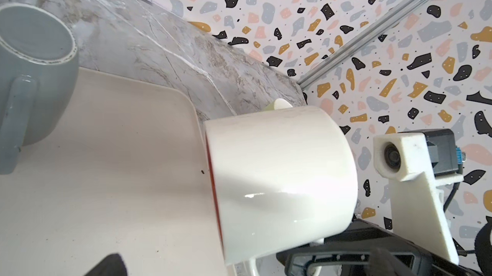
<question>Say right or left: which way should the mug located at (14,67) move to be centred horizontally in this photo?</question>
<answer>Right</answer>
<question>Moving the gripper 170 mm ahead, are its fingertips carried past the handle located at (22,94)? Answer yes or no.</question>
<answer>Yes</answer>
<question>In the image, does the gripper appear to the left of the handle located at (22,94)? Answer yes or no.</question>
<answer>No</answer>
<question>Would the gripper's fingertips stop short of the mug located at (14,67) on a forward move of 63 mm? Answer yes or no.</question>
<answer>Yes</answer>
